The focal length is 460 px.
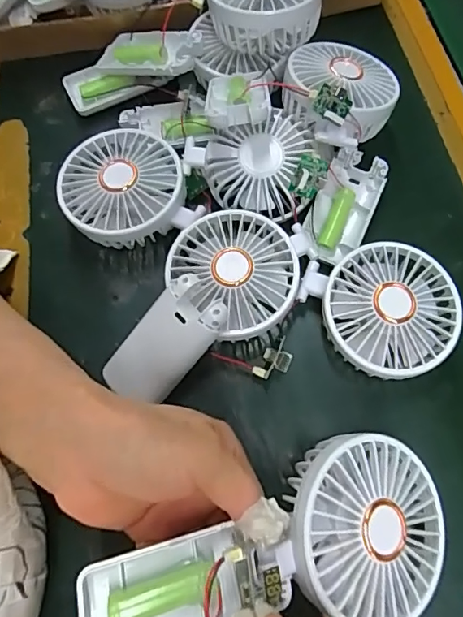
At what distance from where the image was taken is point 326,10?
0.399 metres

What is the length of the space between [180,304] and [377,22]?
0.365 meters

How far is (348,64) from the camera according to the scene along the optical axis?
32.0 centimetres

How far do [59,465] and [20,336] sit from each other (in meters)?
0.075

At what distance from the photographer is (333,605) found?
0.783 ft

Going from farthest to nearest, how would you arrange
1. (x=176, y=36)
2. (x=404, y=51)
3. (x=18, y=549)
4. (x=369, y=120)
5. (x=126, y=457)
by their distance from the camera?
(x=404, y=51)
(x=176, y=36)
(x=369, y=120)
(x=18, y=549)
(x=126, y=457)

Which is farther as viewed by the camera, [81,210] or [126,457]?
[81,210]

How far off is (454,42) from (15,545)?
2.499ft

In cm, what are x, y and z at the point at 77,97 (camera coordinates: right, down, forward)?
(-13.2, -18.5, 39.2)

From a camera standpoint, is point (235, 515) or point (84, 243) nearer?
point (235, 515)

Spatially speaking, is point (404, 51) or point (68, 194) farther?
point (404, 51)

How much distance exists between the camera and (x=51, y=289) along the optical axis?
36.0 centimetres

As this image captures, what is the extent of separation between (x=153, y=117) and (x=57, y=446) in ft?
0.900

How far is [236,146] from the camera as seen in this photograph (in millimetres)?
321

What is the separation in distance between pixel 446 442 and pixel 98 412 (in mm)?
219

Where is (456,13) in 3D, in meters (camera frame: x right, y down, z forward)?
(0.322, -0.422, 0.572)

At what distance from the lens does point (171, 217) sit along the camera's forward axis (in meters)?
0.335

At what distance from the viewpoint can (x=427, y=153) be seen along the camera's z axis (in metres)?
0.365

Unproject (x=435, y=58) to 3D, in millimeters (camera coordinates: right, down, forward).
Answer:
(192, -234, 385)

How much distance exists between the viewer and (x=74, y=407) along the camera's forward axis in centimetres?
23.7

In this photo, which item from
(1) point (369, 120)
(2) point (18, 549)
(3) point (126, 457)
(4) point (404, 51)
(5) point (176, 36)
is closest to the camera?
(3) point (126, 457)

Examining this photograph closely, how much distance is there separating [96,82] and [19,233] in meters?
0.144

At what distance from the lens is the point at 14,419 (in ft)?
0.820
